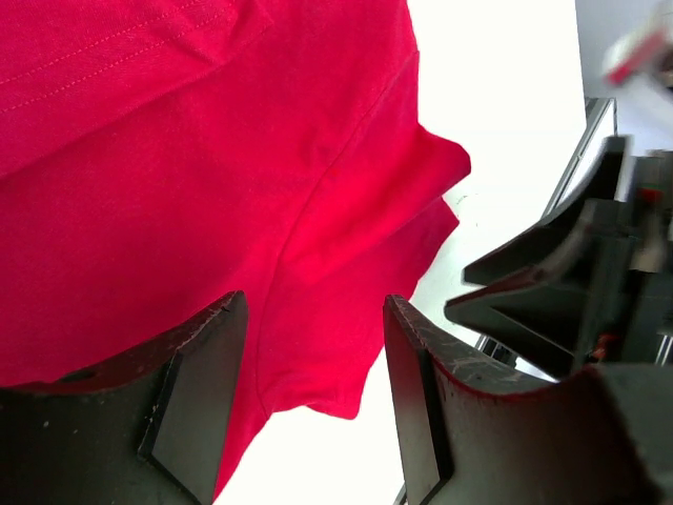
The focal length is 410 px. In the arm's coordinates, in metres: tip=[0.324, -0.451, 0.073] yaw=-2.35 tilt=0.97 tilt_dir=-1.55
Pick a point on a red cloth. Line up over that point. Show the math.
Red cloth: pixel (200, 149)
Where the gripper would land: (243, 276)
Offset right in the picture ≈ -0.018 m
Offset up in the picture ≈ 0.054 m
Picture right, in the arm's axes = (cos(yaw), sin(yaw)) = (cos(-2.35), sin(-2.35)) = (-0.703, -0.711)
Picture up, in the arm's axes = (-sin(yaw), cos(yaw)) = (0.711, -0.703)
Move = offset right × picture right + offset up × picture up = -0.018 × (-0.703, -0.711) + 0.054 × (0.711, -0.703) = (0.051, -0.025) m
Goal = tip + move = (0.324, -0.451) + (0.051, -0.025) = (0.375, -0.476) m
Length of the move = √(0.051² + (-0.025)²) = 0.057 m
Lined up already (within 0.02 m)? 0.057 ≥ 0.02, so no
